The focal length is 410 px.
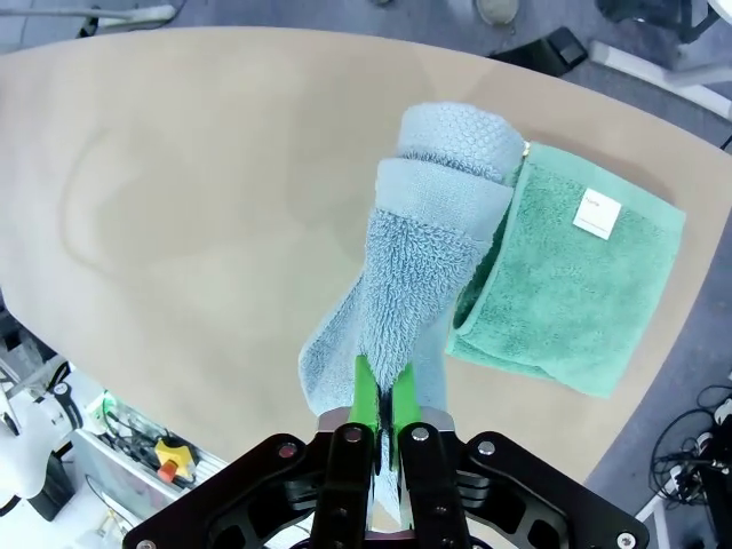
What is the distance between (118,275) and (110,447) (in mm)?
755

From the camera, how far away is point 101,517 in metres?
2.188

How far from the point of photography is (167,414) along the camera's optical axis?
23.72 inches

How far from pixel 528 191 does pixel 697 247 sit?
172mm

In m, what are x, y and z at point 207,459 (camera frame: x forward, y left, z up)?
(0.861, 0.378, -0.411)

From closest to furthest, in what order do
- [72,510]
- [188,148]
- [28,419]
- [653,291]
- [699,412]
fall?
[653,291] → [188,148] → [28,419] → [699,412] → [72,510]

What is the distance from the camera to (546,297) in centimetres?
31.8

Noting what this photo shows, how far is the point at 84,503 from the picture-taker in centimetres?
225.7

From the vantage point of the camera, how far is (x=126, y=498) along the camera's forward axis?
105.0cm

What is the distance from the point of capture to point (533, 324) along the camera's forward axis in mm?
326

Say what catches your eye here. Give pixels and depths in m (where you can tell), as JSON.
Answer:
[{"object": "blue-grey towel", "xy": [418, 252]}, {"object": "small white tag", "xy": [596, 213], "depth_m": 0.285}, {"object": "mint green towel", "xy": [578, 269], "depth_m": 0.304}]

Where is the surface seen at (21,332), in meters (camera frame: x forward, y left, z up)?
(2.186, 2.482, -0.343)

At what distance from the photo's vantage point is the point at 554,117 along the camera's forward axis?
29.1 cm

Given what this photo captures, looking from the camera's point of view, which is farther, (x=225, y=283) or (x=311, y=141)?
(x=225, y=283)

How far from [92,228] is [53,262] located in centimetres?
17.3

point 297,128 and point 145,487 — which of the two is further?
point 145,487

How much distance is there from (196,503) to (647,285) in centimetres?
34.1

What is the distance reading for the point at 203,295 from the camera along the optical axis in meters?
0.473
